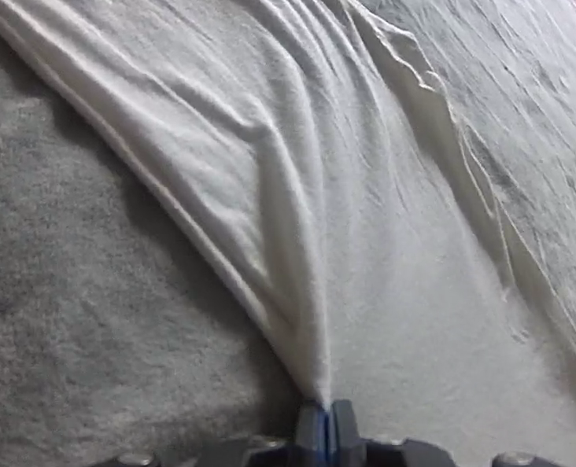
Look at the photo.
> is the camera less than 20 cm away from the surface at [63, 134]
yep
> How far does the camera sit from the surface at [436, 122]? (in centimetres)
27.3 cm from the camera.
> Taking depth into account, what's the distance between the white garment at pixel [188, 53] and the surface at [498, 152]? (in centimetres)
22.3 cm
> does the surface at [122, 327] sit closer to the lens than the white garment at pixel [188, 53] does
yep
